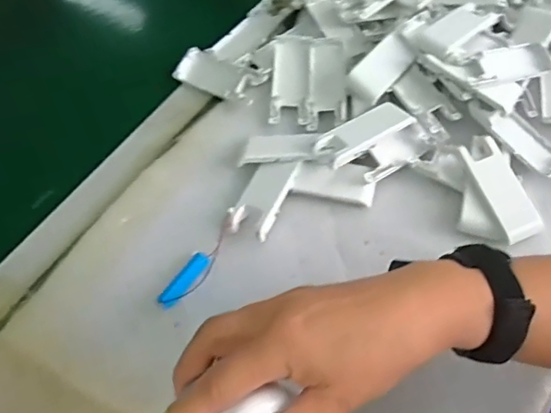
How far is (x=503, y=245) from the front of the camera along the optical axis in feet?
1.382

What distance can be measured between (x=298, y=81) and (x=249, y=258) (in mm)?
191

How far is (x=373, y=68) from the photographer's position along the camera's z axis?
48.9cm

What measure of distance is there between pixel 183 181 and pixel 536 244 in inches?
12.81

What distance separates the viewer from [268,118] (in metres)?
0.516

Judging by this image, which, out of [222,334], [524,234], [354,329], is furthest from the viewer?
[524,234]

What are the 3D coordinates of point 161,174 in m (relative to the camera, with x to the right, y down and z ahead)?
(-0.102, -0.032, 0.503)

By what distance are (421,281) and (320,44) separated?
33.8cm

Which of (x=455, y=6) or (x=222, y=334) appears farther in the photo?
(x=455, y=6)

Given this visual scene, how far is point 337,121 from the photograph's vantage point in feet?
1.646

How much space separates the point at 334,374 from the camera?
0.254 metres

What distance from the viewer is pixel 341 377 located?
255 millimetres

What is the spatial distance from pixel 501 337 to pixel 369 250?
0.197m

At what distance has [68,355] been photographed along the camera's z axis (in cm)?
44.8

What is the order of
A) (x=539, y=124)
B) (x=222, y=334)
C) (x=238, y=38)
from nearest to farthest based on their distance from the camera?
(x=222, y=334)
(x=539, y=124)
(x=238, y=38)

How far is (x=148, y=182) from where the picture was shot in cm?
50.4

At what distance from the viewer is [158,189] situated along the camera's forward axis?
499 millimetres

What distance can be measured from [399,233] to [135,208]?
0.240 meters

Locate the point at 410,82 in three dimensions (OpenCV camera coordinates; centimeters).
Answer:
(13.7, -12.7, 49.5)

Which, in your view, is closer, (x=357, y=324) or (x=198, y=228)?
(x=357, y=324)

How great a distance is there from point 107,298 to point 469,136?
13.95 inches

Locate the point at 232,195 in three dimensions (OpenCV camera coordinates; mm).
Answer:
(-37, -12, 489)
